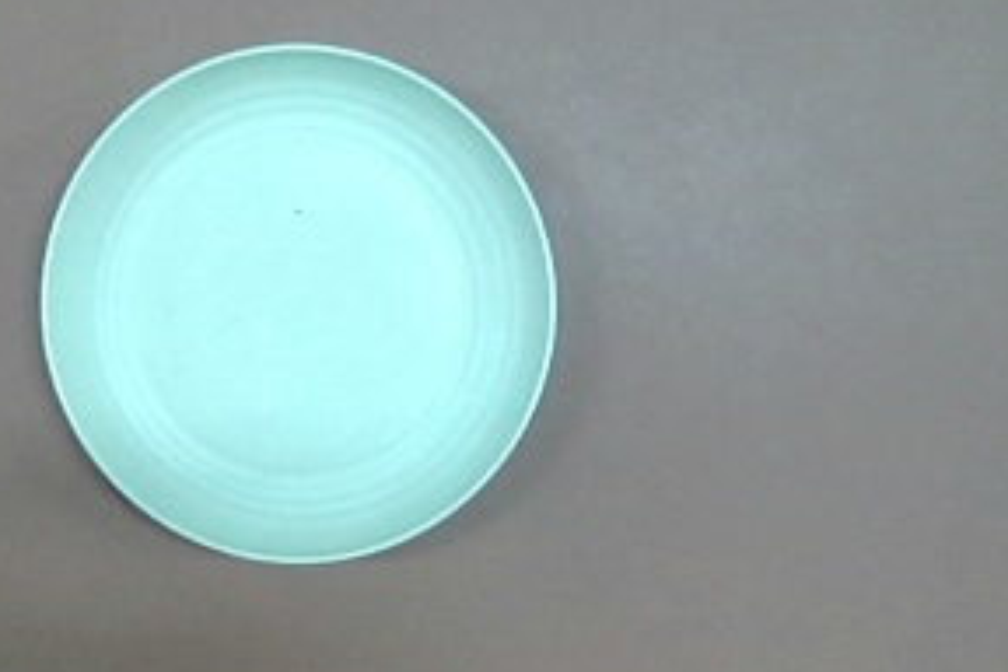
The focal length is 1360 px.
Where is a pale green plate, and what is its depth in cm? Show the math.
Pixel: (299, 264)
Edge pixels: (299, 47), (299, 561)
Apparent span = 561 - 47 = 514 px
Real span ~ 22.7 cm
Depth = focal length * real span / apparent span = 1360 * 22.7 / 514 = 60.1 cm
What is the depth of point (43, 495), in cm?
62.9
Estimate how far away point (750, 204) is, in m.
0.61
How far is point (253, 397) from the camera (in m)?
0.62
